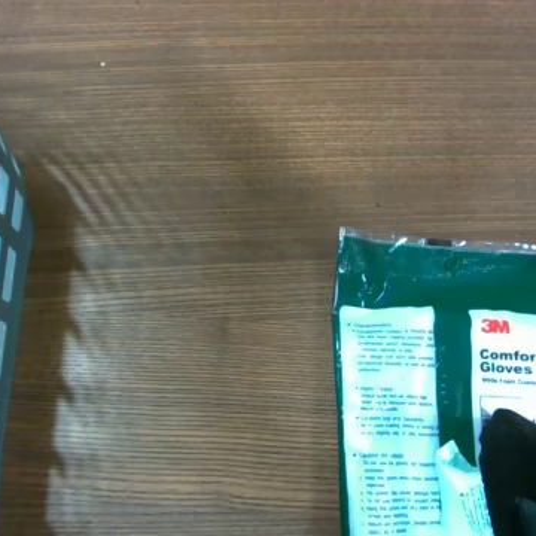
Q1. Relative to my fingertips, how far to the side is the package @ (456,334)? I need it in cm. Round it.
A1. right: 12 cm

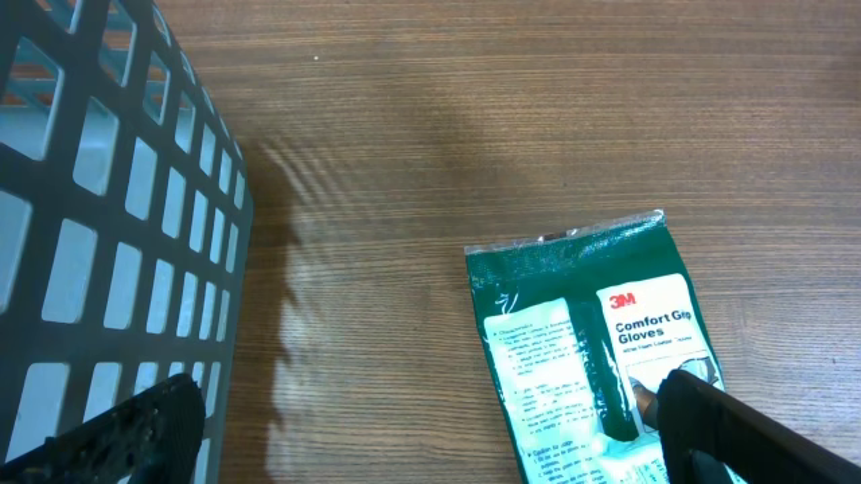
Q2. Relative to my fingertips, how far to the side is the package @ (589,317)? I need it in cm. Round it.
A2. right: 9 cm

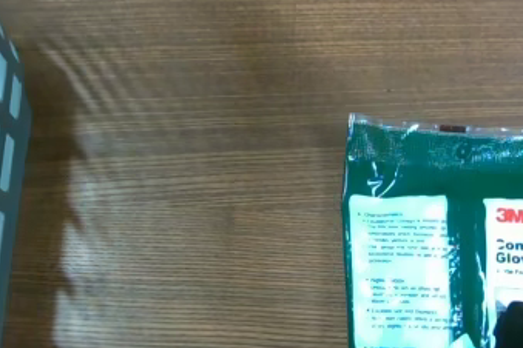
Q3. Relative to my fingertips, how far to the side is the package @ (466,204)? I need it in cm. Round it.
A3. right: 12 cm

